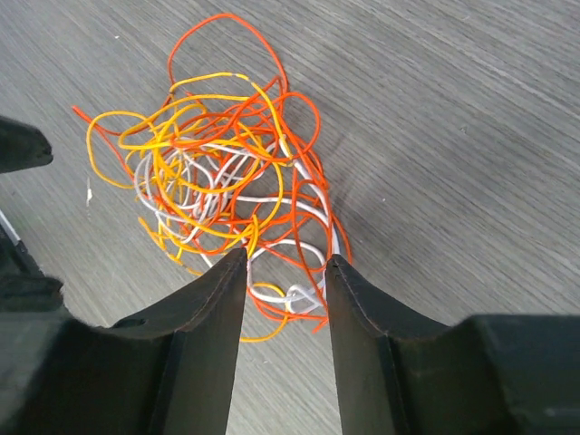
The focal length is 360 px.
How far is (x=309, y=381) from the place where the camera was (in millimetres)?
212

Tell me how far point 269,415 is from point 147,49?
268 mm

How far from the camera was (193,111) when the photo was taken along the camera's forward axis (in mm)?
241

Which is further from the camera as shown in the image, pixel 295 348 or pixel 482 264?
pixel 295 348

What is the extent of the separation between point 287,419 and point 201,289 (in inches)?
6.35

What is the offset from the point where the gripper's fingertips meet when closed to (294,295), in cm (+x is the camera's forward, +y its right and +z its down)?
(5.9, 0.5, 2.8)

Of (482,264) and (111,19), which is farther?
(111,19)

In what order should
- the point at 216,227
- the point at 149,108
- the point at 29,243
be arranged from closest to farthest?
the point at 216,227 < the point at 149,108 < the point at 29,243

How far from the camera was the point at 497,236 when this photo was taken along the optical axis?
16.7 centimetres

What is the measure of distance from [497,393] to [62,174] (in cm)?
35.6

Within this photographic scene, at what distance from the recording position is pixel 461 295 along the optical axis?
17.5 centimetres

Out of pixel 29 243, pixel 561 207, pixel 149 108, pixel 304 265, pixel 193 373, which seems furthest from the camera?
pixel 29 243

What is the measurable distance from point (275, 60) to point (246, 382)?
205 millimetres

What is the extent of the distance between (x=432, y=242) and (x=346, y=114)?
8.2cm

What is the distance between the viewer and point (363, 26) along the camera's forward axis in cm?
19.0

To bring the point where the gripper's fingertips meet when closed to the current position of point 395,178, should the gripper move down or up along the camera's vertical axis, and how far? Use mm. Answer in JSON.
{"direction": "up", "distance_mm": 38}

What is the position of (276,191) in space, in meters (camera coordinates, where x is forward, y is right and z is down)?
(0.217, -0.009, -0.015)

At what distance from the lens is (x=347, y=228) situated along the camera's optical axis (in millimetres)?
199

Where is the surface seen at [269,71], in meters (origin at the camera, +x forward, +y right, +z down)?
(0.216, -0.013, -0.089)

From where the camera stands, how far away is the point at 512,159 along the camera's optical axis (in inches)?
6.42

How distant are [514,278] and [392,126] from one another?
94mm

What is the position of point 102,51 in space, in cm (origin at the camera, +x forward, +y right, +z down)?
(27.9, -15.0, -13.2)

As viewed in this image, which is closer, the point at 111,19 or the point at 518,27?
the point at 518,27

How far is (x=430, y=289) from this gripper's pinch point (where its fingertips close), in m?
0.083

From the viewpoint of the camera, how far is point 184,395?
0.213ft

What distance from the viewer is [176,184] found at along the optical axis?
23.5cm

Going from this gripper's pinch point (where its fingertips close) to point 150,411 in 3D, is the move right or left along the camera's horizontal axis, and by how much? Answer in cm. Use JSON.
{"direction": "left", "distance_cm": 2.0}
